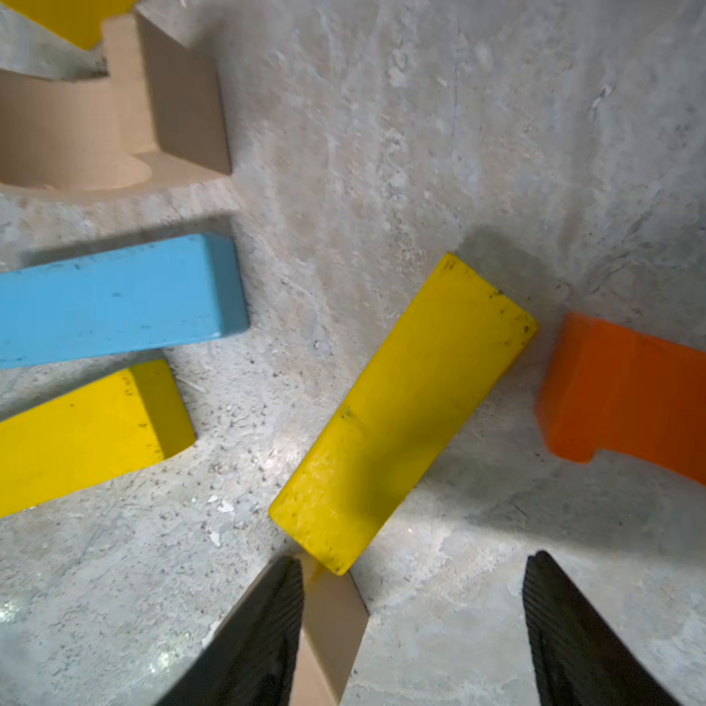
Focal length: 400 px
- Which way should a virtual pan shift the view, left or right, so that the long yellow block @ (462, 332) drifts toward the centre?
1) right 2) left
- 1)
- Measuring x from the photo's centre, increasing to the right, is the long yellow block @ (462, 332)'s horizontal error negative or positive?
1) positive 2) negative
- 1)
